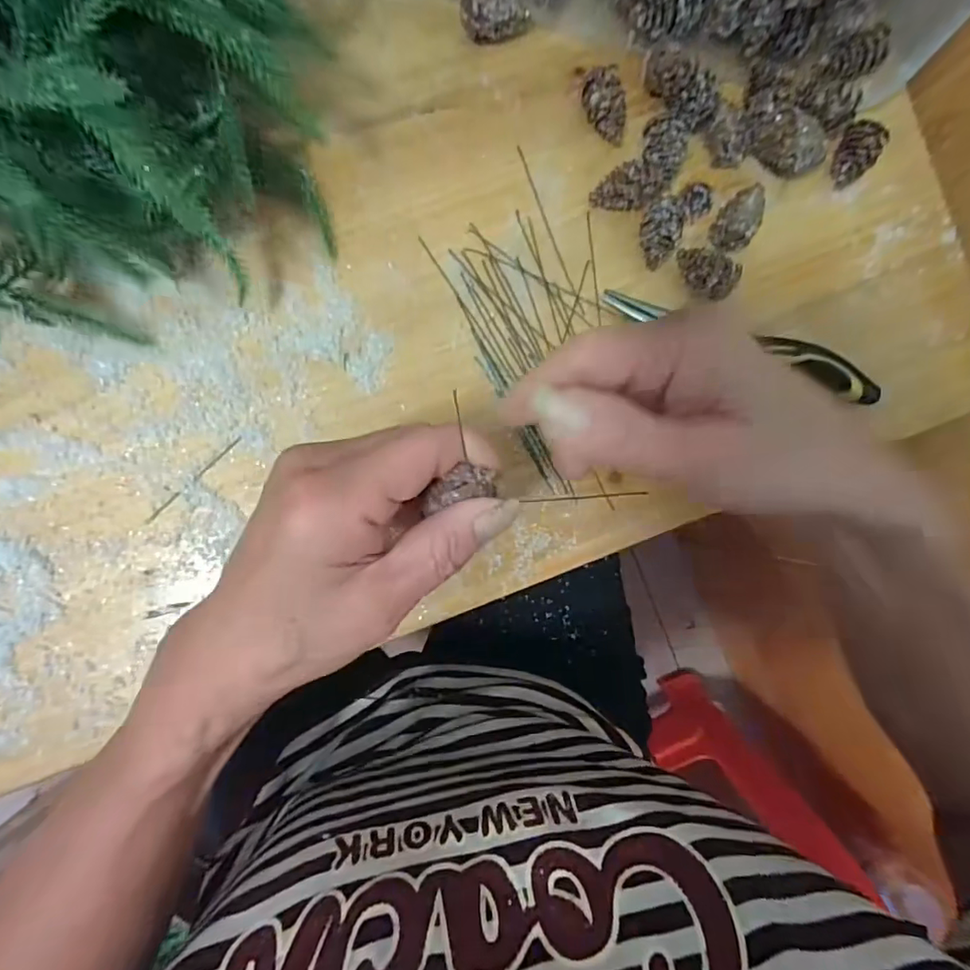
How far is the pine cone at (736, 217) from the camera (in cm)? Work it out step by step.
Edge pixels: (763, 186), (717, 249)
Physical size ≈ 4.3 cm
Apparent size = √((763 − 717)² + (249 − 186)²) = 78 px
Focal length ≈ 540 px
Distance from the camera = focal length × physical size ÷ apparent size = 540 × 4.3 ÷ 78 = 29.8 cm
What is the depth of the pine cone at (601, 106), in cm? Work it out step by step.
Edge pixels: (607, 65), (613, 146)
Physical size ≈ 4.4 cm
Apparent size = √((613 − 607)² + (146 − 65)²) = 81 px
Distance from the camera = focal length × physical size ÷ apparent size = 540 × 4.4 ÷ 81 = 29.3 cm
